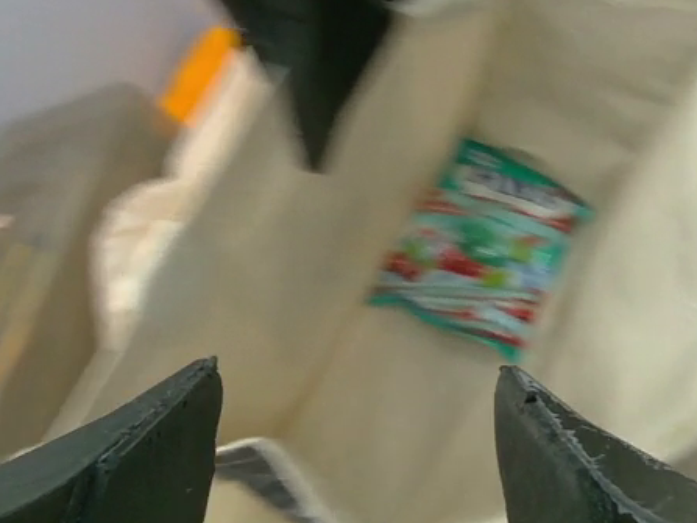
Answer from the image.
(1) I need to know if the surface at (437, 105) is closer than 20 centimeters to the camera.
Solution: No.
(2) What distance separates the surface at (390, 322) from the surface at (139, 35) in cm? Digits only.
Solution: 65.1
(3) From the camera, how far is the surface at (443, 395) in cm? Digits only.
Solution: 47.1
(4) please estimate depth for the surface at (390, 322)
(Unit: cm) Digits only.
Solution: 48.2
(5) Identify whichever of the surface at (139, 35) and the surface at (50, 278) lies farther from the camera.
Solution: surface at (139, 35)
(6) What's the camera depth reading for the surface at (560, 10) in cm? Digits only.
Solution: 37.7
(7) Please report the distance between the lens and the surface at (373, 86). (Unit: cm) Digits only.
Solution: 33.0
